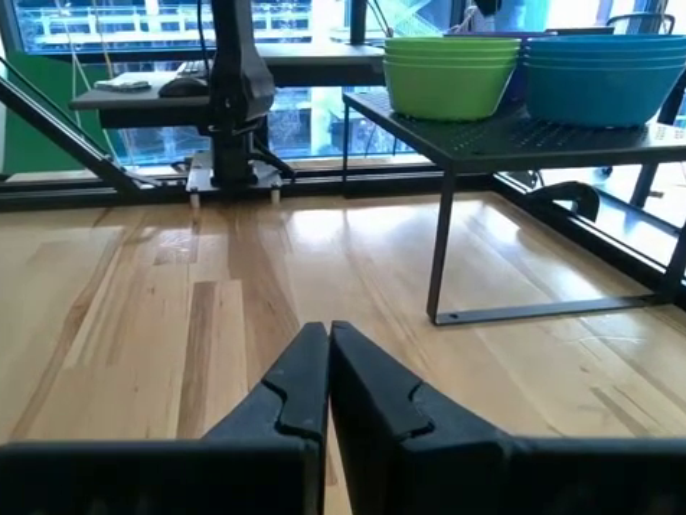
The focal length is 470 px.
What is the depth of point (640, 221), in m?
0.511
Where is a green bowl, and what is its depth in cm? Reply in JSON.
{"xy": [437, 93], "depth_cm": 41.2}
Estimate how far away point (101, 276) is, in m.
0.459
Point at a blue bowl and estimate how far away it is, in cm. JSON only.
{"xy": [597, 98], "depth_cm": 36.8}
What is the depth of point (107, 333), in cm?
37.3
